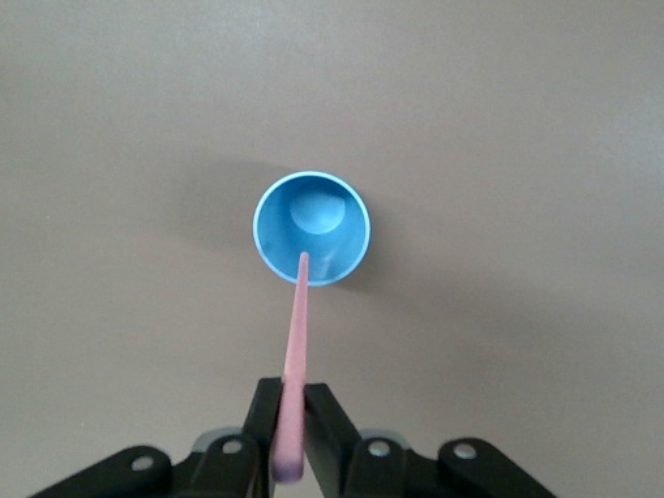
The distance between the lens and the blue cup at (312, 228) is 44.6 centimetres.
From where the picture was taken, the pale-pink chopstick at (298, 355) is about 17.9 centimetres away.
Measured point to point, the blue cup at (312, 228) and pixel (498, 107) are 19.0 centimetres apart.
